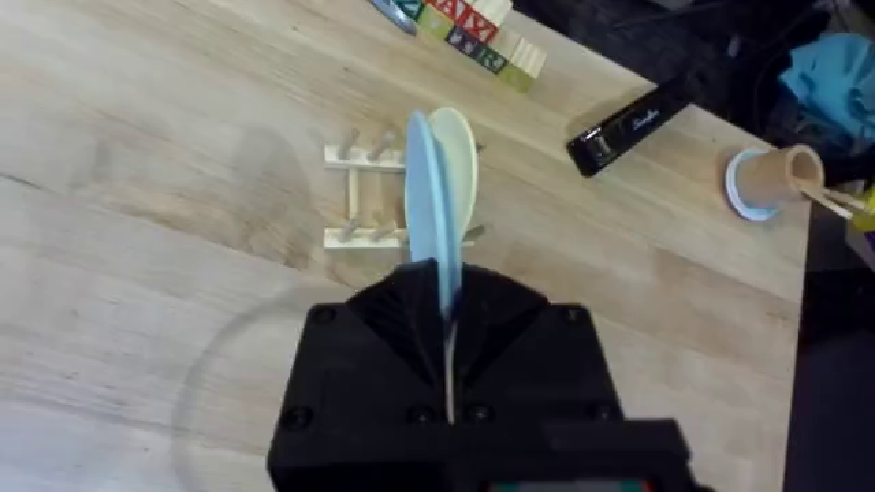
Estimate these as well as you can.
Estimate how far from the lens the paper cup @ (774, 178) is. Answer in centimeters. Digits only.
51.1
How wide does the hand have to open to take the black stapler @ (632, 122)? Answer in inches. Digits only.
1.3
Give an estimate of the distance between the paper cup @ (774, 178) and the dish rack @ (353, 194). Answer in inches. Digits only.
16.7
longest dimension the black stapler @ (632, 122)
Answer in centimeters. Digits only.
14.0
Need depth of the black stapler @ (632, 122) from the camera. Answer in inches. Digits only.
17.7
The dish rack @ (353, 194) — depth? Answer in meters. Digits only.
0.409
